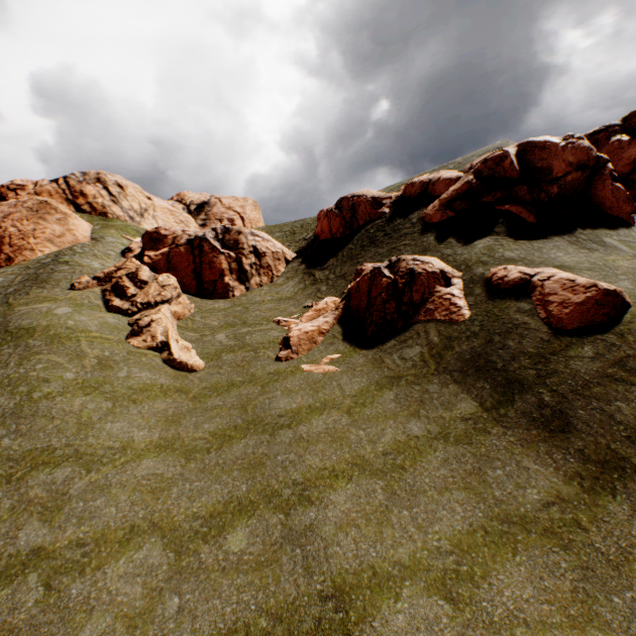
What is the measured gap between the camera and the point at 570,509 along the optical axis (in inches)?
318

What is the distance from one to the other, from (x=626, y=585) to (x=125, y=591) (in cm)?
1122

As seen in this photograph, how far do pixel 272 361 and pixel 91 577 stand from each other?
32.7ft

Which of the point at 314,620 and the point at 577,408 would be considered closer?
the point at 314,620

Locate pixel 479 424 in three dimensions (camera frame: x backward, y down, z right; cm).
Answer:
(-1074, 355, 536)

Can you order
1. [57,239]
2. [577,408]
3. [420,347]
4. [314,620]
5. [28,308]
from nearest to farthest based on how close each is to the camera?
1. [314,620]
2. [577,408]
3. [420,347]
4. [28,308]
5. [57,239]

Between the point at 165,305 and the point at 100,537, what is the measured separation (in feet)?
43.5

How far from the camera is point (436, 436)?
35.4 feet

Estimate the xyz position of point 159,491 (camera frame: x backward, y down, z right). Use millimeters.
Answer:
(-10217, 5487, -5035)

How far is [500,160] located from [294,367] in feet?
59.1

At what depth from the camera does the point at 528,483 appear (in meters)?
8.84

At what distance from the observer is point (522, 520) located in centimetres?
812

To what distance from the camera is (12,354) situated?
14506 mm

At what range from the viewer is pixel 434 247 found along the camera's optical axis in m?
19.3

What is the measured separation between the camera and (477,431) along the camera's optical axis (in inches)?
415

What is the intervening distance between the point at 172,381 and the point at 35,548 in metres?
7.23

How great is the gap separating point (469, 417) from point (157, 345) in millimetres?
15056

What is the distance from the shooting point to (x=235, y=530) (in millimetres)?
8981

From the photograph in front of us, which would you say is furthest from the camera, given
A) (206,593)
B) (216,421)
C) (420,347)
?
(420,347)

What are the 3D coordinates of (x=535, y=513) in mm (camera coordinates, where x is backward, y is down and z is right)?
(-8178, 4957, 5521)

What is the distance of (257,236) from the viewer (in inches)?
1101

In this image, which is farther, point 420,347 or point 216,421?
point 420,347

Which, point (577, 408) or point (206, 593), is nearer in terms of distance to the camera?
point (206, 593)
